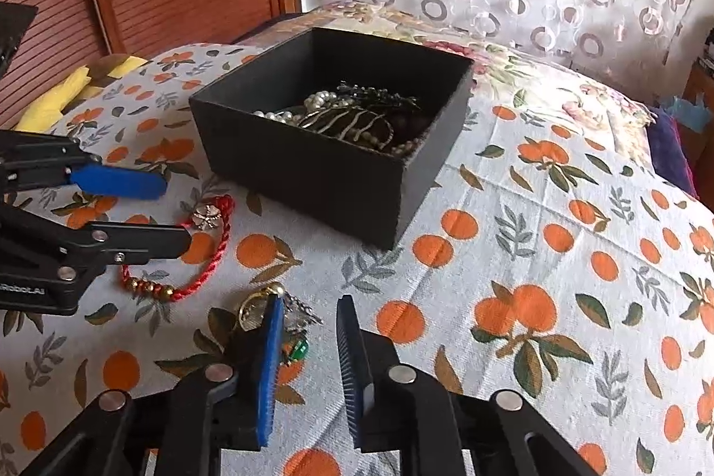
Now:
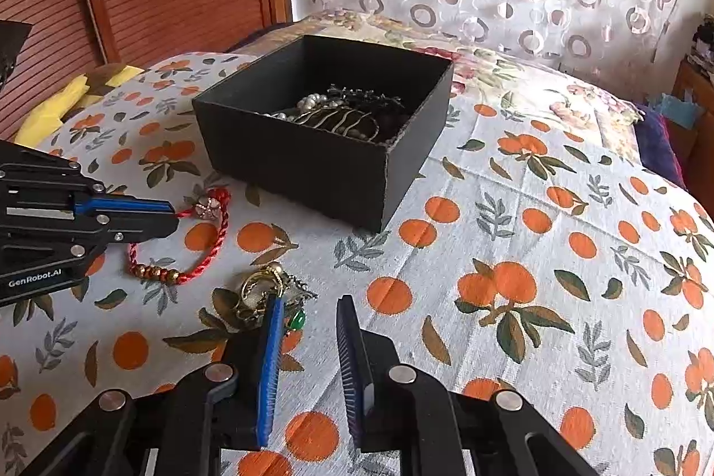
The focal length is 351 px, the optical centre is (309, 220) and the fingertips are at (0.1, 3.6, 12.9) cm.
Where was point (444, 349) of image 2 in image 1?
[457, 382]
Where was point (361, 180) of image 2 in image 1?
[373, 194]
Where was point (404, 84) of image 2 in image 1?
[421, 83]
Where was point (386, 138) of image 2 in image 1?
[401, 143]
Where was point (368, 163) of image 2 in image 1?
[382, 173]
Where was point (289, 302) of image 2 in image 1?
[291, 327]
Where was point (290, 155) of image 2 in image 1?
[295, 161]
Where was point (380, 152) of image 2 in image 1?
[397, 166]
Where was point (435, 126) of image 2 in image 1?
[453, 130]
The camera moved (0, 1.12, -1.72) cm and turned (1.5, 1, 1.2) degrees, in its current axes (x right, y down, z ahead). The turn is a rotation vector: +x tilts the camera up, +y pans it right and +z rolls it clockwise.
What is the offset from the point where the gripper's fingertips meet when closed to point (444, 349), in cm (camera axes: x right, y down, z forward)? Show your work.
In image 1: (457, 382)
Lens distortion: too large to triangulate
Depth by eye: about 13.9 cm
Right of the camera: about 5.9 cm
Down from the camera: about 5.7 cm
From the fingertips = (right, down, depth) - fingertips = (5.9, 5.7, 13.9) - (0.1, 3.6, 12.9) = (5.8, 2.1, 1.0) cm
Between the fingers? no
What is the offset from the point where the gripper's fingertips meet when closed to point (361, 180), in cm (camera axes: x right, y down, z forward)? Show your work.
In image 1: (373, 194)
Lens distortion: small
Without the rotation = (373, 194) rotated by (-1.5, -1, -1.2) degrees = (366, 202)
Parallax in y = 202 - 180 = 22 px
Pixels from centre = 202 - 220 = -18 px
Depth = (focal length * move down - pixels from centre * move ahead) / parallax = (351 * 1.12 - (-18) * (-1.72)) / 22 = (393.12 - 30.96) / 22 = 362.16 / 22 = 16.5 cm
Right of the camera = (x - centre x) * depth / focal length = (361 - 309) * 16.5 / 351 = 2.4 cm
Down from the camera = (y - centre y) * depth / focal length = (180 - 220) * 16.5 / 351 = -1.9 cm
From the fingertips = (right, down, depth) - fingertips = (2.4, -1.9, 16.5) - (0.1, 3.6, 12.9) = (2.3, -5.5, 3.6) cm
Between the fingers? no
